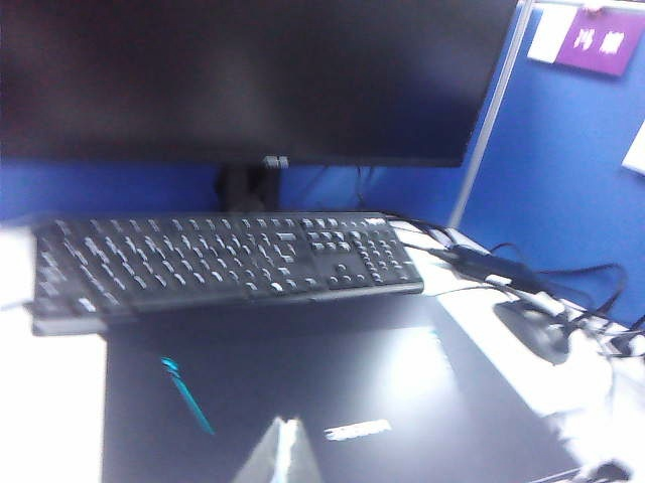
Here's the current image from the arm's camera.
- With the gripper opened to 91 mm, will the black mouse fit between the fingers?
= yes
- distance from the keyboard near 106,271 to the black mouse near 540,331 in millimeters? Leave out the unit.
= 475
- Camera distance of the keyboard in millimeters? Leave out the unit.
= 461
